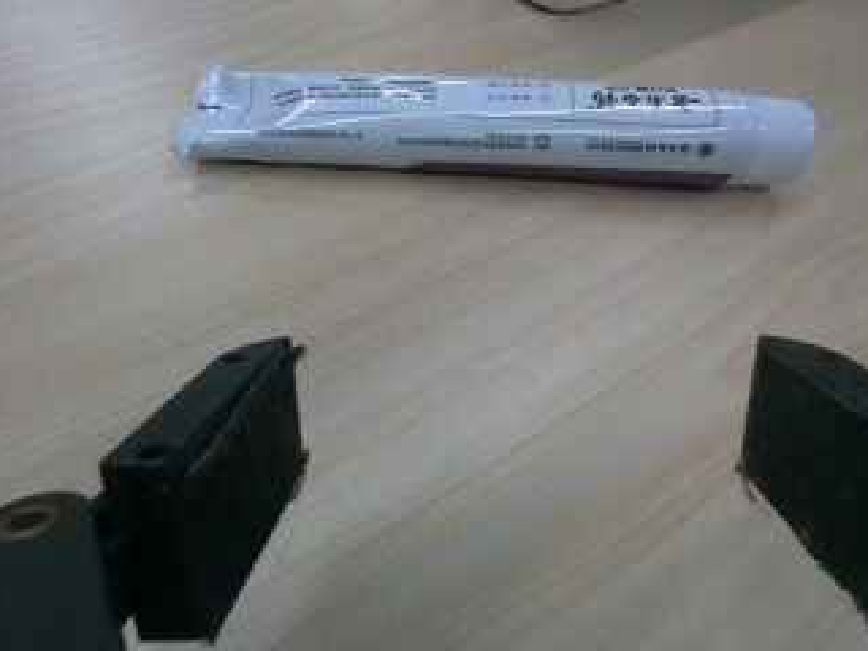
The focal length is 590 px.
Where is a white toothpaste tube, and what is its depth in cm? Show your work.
Location: (478, 126)
Opposite edges: (187, 111), (812, 142)
Span in pixels = √((812 − 187)² + (142 − 111)²) = 626 px
Real span ≈ 20.0 cm
Distance from the camera = focal length × real span ÷ span in pixels = 590 × 20.0 ÷ 626 = 18.8 cm
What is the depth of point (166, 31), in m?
0.223
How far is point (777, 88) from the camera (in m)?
0.247
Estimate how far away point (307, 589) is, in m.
0.118
